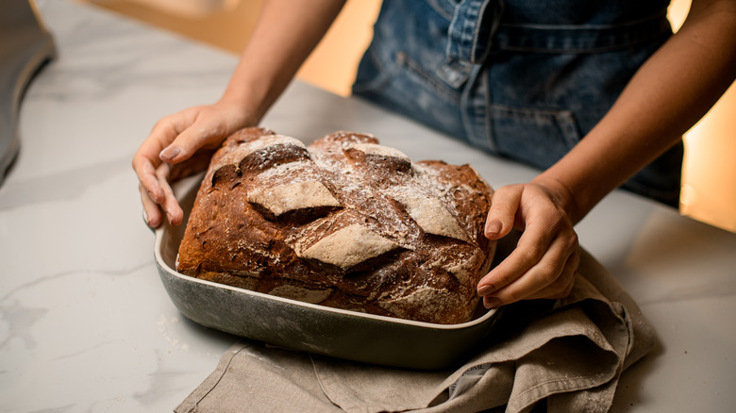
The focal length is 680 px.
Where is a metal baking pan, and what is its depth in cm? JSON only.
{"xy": [313, 317], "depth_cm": 55.6}
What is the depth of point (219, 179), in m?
0.623
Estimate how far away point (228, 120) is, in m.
0.724
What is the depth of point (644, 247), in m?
0.772
